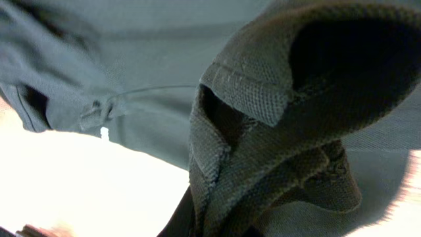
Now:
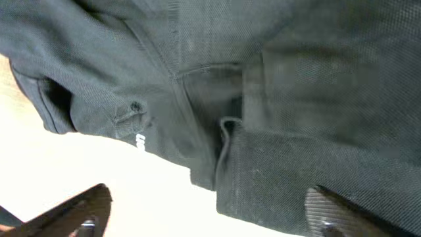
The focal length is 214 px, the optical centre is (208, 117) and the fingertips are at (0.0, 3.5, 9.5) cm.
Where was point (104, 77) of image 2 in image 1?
[71, 82]
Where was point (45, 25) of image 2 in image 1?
[22, 42]
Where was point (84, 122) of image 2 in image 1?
[58, 121]
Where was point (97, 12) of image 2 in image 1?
[60, 32]
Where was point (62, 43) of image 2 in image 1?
[36, 56]
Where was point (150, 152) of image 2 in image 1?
[113, 142]
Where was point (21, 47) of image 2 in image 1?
[3, 60]
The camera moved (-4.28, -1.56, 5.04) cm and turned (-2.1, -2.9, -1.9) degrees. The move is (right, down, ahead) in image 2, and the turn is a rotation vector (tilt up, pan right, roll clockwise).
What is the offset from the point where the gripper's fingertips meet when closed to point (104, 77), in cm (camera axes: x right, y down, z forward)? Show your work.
Same point in image 1: (71, 82)
Lens distortion: small
Without the rotation = (71, 82) rotated by (2.1, 2.9, 1.9) degrees = (86, 71)
Shift in x = 86 - 104 = -18 px
Pixels from centre = 86 - 208 = -122 px
Depth = (focal length * move right - pixels from centre * move ahead) / shift = (214 * (-4.28) - (-122) * 5.04) / (-18) = (-915.92 - (-614.88)) / (-18) = -301.04 / (-18) = 16.7 cm
Right of the camera = (x - centre x) * depth / focal length = (104 - 208) * 16.7 / 214 = -8.1 cm
Down from the camera = (y - centre y) * depth / focal length = (77 - 117) * 16.7 / 214 = -3.1 cm
Offset = (right, down, depth) - fingertips = (-8.1, -3.1, 16.7) - (0.0, 3.5, 9.5) = (-8.1, -6.6, 7.2) cm
Between the fingers? no
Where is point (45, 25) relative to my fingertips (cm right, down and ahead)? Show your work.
Same point in image 1: (22, 42)
Lens distortion: small
Without the rotation = (22, 42) rotated by (2.1, 2.9, 1.9) degrees = (40, 31)
Shift in y = 31 - 25 = 6 px, too small to triangulate
Estimated depth ≈ 15.2 cm
Right of the camera = (x - centre x) * depth / focal length = (45 - 208) * 15.2 / 214 = -11.6 cm
Down from the camera = (y - centre y) * depth / focal length = (25 - 117) * 15.2 / 214 = -6.5 cm
Offset = (right, down, depth) - fingertips = (-11.6, -6.5, 15.2) - (0.0, 3.5, 9.5) = (-11.6, -10.0, 5.7) cm
Between the fingers? no
